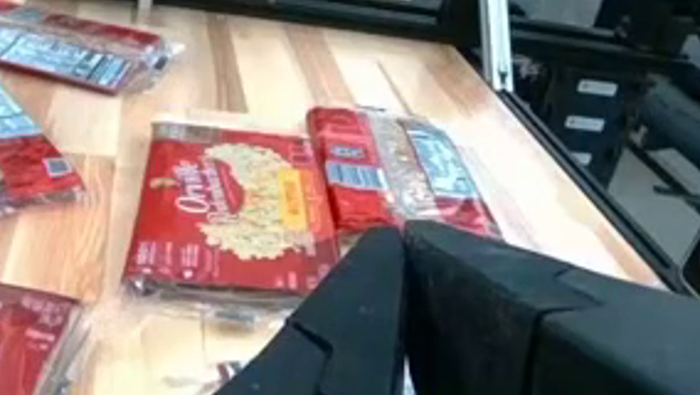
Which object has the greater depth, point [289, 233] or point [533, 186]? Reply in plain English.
Point [533, 186] is deeper.
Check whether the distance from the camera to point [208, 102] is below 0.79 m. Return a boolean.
true
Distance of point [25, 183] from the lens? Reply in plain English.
It's roughly 0.411 m from the lens.
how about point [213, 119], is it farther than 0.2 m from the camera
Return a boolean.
true
